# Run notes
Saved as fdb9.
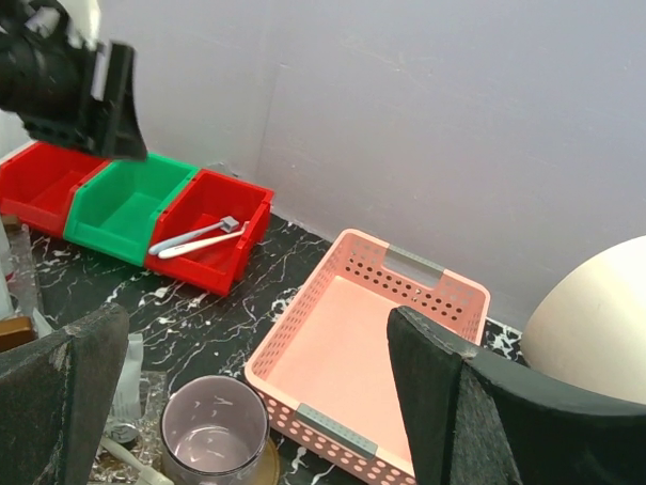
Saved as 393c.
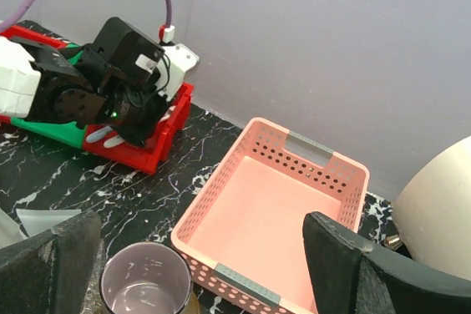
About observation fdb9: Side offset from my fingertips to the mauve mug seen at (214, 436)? Left by 5.4 cm
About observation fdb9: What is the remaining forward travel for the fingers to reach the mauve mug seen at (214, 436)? 7.4 cm
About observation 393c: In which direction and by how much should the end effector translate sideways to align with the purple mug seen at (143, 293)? Left by 7.8 cm
